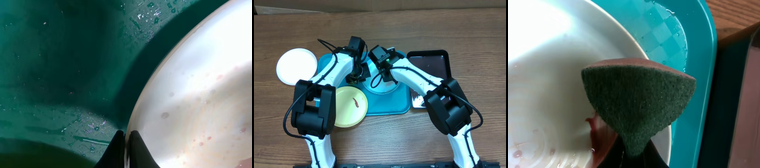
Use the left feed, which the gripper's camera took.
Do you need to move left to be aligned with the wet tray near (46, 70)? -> Yes
